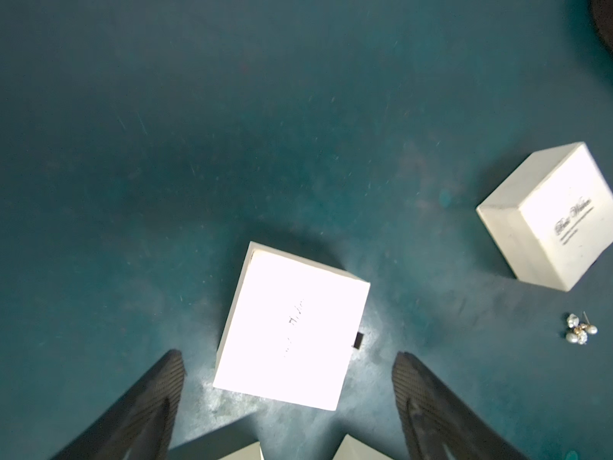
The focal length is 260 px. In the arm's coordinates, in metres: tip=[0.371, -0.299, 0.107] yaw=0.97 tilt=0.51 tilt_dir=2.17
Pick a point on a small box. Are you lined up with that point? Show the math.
Small box: at (551, 216)
Going straight down, the gripper lands at: (273, 319)
Offset right in the picture ≈ 0.206 m
Offset up in the picture ≈ 0.055 m
Picture right, in the arm's axes = (cos(yaw), sin(yaw)) = (cos(0.97), sin(0.97)) = (0.565, 0.825)
Picture up, in the arm's axes = (-sin(yaw), cos(yaw)) = (-0.825, 0.565)
Move = offset right × picture right + offset up × picture up = 0.206 × (0.565, 0.825) + 0.055 × (-0.825, 0.565) = (0.071, 0.201) m
Goal = tip + move = (0.371, -0.299) + (0.071, 0.201) = (0.442, -0.098) m
Distance to move = √(0.071² + 0.201²) = 0.213 m
Lined up (within 0.02 m)? 0.213 ≥ 0.02, so no
